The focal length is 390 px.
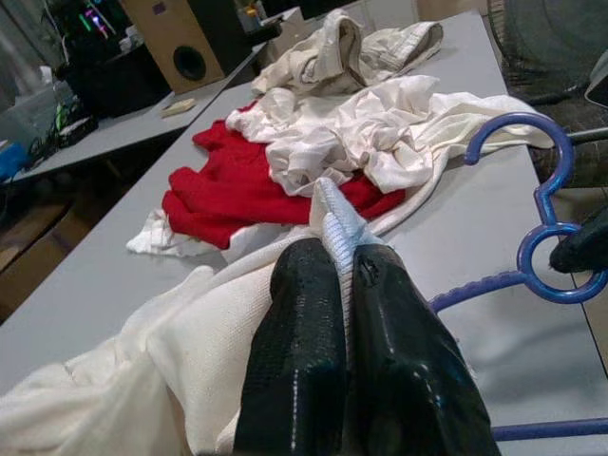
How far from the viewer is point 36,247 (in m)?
1.188

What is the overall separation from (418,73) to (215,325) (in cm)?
72.9

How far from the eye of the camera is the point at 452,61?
70.6cm

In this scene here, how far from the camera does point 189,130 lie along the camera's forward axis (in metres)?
0.952

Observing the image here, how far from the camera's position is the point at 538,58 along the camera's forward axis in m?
0.912

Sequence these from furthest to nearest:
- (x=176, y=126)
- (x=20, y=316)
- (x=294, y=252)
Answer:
(x=176, y=126) → (x=20, y=316) → (x=294, y=252)

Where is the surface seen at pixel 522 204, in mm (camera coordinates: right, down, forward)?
(212, -24, 376)

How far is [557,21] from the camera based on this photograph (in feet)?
2.750

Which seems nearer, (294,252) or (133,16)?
(294,252)

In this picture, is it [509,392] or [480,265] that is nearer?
[509,392]

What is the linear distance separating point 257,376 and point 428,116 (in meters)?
0.545

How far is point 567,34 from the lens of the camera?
842 millimetres

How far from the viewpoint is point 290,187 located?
447 millimetres

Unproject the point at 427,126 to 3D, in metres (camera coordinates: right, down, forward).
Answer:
(0.157, -0.133, 0.497)

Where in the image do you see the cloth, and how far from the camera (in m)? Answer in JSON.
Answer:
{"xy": [332, 214], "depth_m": 0.092}

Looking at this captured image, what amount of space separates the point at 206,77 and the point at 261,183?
0.911 meters

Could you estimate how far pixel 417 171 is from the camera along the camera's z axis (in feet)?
1.393

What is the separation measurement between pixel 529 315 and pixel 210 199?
0.373 meters
